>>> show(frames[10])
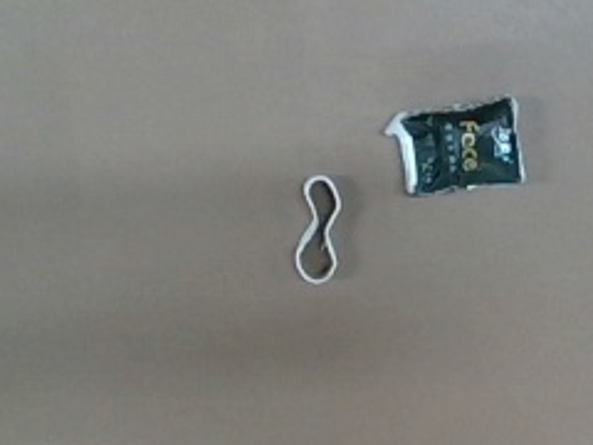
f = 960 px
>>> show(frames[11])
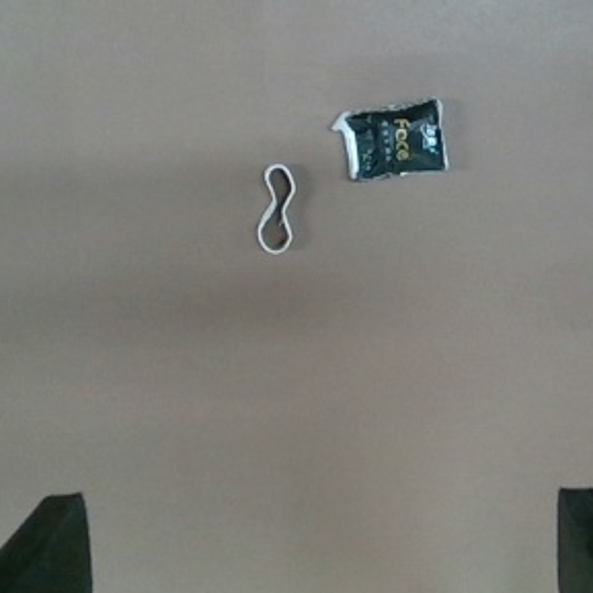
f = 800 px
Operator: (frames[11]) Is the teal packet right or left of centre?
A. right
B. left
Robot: A
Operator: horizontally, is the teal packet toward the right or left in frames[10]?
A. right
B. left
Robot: A
